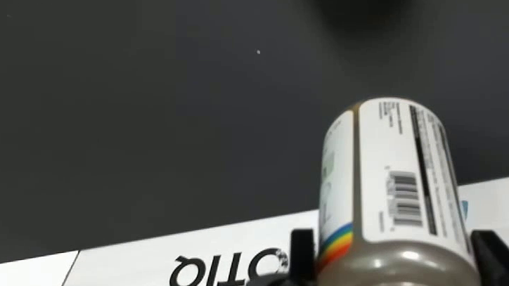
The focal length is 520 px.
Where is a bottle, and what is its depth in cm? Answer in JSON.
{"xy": [398, 271], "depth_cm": 13.7}
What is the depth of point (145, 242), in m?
0.400
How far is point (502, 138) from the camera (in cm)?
29.8
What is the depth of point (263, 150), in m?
0.320
